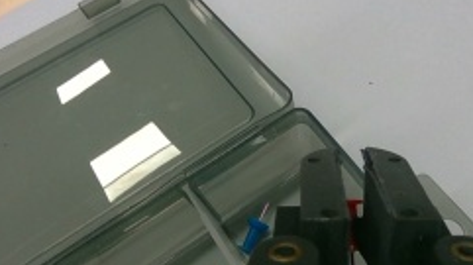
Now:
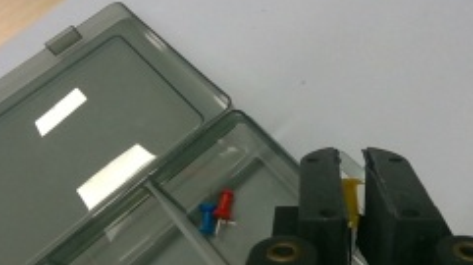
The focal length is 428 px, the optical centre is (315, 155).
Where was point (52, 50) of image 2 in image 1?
[85, 11]
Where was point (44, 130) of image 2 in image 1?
[66, 102]
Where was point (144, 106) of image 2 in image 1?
[183, 88]
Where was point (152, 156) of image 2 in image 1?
[186, 148]
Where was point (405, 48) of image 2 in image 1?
out of view
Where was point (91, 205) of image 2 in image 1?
[111, 197]
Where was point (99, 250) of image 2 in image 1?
[113, 255]
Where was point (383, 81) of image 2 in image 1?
[467, 92]
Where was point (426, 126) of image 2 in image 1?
out of view
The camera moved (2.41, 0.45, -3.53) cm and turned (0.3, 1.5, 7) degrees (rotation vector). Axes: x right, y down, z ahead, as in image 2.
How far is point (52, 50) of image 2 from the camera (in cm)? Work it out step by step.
In image 1: (85, 11)
Lens distortion: small
Corrected for the turn = (85, 11) rotated by (-0.3, -1.5, -7) degrees = (55, 41)
Parallax in y = 41 - 50 = -9 px, too small to triangulate
Depth by eye: about 26.0 cm
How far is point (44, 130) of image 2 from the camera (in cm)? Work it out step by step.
In image 1: (66, 102)
Lens distortion: small
Corrected for the turn = (66, 102) rotated by (-0.3, -1.5, -7) degrees = (46, 135)
Parallax in y = 135 - 130 = 5 px, too small to triangulate
Depth by eye: about 24.1 cm
